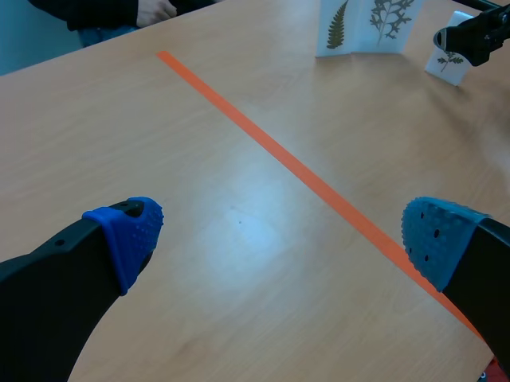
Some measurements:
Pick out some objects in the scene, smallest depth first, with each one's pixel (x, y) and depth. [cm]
- orange tape strip: [380, 239], 33.3 cm
- white folded leaf card: [452, 68], 48.2 cm
- white folded leaf card: [382, 26], 51.1 cm

